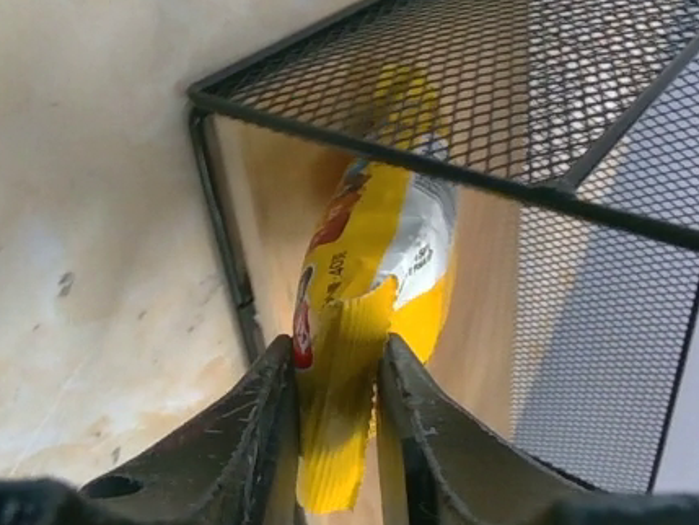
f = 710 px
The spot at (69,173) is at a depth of 6.1 in.
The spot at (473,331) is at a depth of 12.8 in.
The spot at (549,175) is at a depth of 5.0 in.
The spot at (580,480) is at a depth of 15.9 in.
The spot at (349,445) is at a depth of 5.4 in.
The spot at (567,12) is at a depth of 7.4 in.
